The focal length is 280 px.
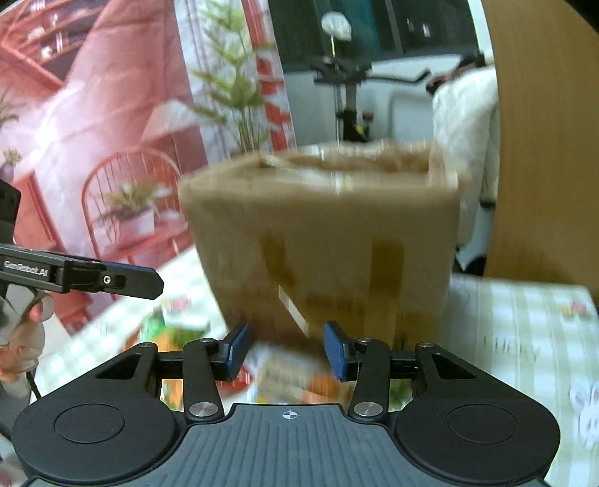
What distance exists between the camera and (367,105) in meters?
1.407

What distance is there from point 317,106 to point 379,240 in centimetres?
163.4

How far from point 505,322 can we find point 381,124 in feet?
4.628

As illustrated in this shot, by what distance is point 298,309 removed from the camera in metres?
0.303

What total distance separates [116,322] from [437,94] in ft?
3.539

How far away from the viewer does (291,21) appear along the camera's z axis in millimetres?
1302

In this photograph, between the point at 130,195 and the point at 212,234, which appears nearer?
the point at 212,234

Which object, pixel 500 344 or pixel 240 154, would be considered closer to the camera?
pixel 500 344

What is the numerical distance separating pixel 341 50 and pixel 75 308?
2061mm

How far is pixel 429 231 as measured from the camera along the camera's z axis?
0.198m

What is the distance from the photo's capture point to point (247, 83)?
3.086 feet

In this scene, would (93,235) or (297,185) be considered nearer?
(297,185)

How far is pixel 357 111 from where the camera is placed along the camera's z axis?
1.236 m

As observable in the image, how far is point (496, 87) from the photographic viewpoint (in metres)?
0.458

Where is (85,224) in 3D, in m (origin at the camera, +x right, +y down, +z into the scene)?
(-0.782, -0.141, 0.829)

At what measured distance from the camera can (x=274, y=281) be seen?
11.54 inches

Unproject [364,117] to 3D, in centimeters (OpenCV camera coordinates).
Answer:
(30.8, -63.8, 109.6)

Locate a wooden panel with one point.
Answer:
(543, 150)
